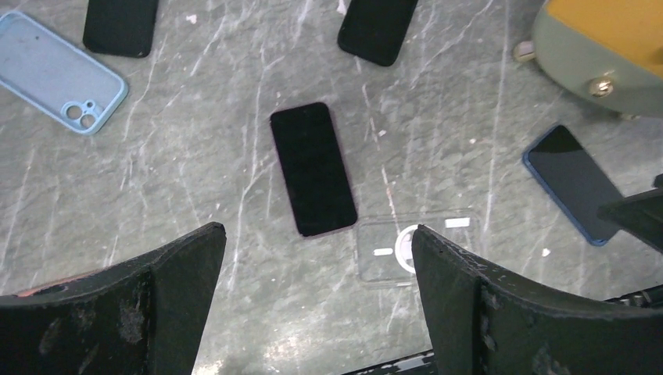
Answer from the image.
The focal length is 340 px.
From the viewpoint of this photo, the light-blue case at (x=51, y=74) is 37 centimeters away.
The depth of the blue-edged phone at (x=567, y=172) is 41 centimeters.
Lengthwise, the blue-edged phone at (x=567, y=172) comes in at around 15 centimeters.
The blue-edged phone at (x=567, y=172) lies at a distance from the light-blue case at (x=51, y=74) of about 61 centimeters.
